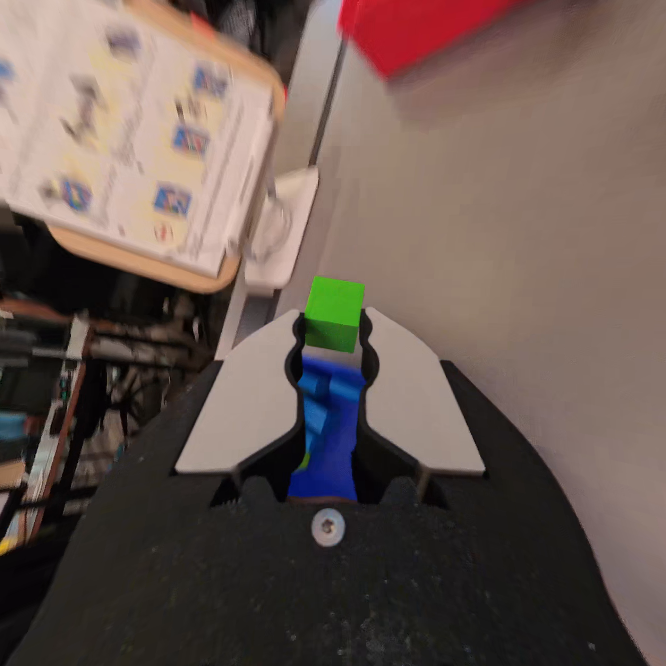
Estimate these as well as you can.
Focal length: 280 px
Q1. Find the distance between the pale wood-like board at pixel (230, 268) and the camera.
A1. 0.42 m

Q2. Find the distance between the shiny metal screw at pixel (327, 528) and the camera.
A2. 0.05 m

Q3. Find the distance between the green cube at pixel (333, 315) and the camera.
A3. 0.13 m

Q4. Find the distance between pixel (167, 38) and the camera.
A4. 0.37 m

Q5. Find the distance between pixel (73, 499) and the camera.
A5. 2.07 m

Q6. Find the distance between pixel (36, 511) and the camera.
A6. 1.71 m

